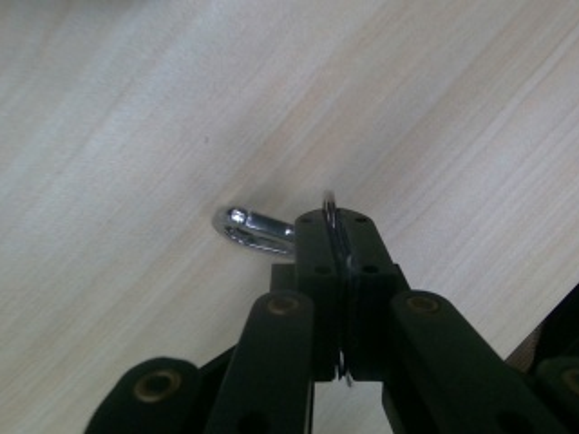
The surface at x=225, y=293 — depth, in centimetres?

approx. 15.2 cm

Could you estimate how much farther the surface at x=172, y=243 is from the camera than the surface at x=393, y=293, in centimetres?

approx. 6.3 cm

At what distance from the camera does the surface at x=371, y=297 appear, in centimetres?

approx. 8.1 cm

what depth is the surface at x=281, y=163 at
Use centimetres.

approx. 14.4 cm

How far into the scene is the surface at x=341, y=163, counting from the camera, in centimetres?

approx. 14.7 cm

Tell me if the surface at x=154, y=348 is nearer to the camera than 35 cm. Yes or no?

yes

